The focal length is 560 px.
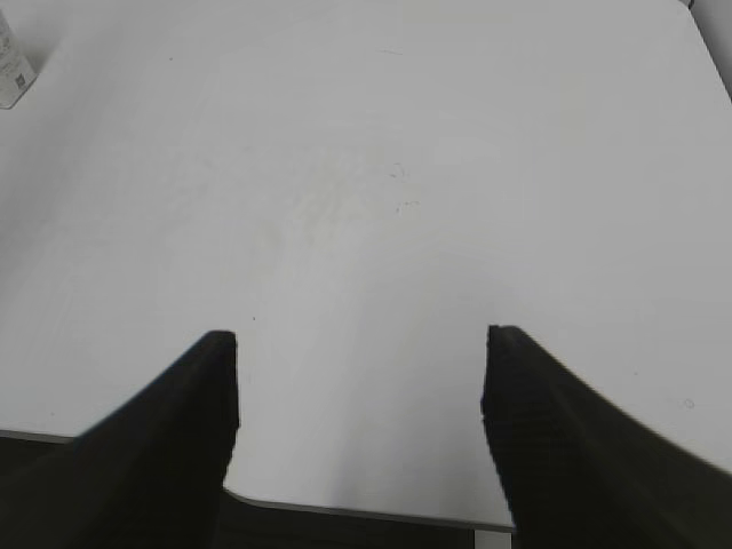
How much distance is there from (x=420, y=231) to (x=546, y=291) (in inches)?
4.08

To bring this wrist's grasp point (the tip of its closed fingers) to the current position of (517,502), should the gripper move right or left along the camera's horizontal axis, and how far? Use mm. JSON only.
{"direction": "right", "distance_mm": 28}

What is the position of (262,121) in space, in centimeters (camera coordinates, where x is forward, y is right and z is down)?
(51.5, -9.7, -12.1)

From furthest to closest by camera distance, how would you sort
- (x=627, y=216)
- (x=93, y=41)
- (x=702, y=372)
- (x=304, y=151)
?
(x=93, y=41), (x=304, y=151), (x=627, y=216), (x=702, y=372)

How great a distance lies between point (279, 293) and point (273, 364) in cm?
5.5

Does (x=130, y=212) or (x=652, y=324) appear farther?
(x=130, y=212)

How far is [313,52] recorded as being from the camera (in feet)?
1.90

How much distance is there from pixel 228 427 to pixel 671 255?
1.342ft

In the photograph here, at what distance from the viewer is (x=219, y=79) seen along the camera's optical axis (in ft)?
1.81

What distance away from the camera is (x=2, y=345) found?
0.38m

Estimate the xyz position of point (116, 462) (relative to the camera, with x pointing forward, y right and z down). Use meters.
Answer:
(0.073, -0.033, 0.027)

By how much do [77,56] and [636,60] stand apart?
1.854ft

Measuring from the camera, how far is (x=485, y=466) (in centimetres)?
33.4

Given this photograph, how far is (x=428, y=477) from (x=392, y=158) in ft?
0.87

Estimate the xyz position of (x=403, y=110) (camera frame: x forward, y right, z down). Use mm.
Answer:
(525, 32, -134)

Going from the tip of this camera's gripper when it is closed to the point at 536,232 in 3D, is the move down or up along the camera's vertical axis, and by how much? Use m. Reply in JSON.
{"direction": "up", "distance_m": 0.042}

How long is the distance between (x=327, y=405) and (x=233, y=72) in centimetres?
35.8

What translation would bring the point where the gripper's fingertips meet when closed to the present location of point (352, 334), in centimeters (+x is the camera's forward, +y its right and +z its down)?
(26.3, -1.0, 3.0)

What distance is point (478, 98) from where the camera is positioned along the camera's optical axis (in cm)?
53.6

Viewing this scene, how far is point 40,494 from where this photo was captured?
0.216 feet

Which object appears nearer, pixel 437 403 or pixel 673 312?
pixel 437 403

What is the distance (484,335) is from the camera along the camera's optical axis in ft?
1.26

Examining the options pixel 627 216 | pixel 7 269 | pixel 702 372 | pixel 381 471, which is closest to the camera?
pixel 381 471

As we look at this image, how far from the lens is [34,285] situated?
40.6 cm

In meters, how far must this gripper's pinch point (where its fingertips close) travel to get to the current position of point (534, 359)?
0.04

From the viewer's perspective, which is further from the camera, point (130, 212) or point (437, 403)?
point (130, 212)

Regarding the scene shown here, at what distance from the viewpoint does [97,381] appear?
36.3 cm
